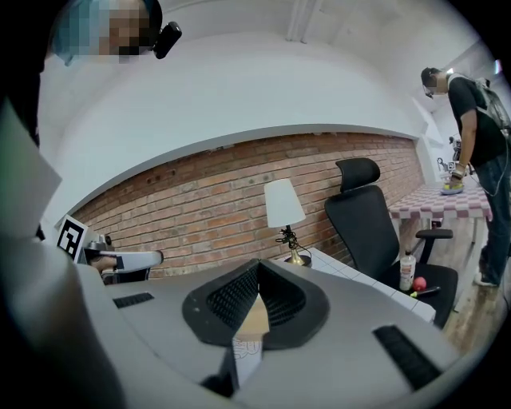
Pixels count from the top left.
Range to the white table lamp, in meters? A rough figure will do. 0.44
